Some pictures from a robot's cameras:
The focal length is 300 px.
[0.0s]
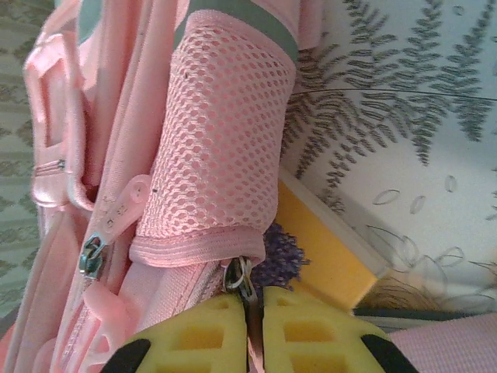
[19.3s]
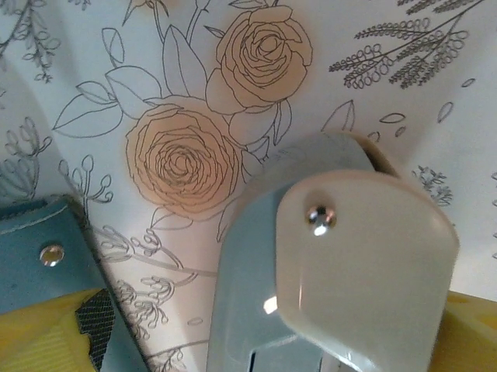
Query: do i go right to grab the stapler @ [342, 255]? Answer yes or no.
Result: yes
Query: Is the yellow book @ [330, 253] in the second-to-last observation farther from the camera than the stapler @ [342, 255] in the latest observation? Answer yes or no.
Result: yes
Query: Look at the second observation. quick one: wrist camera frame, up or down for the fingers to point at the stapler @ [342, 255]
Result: up
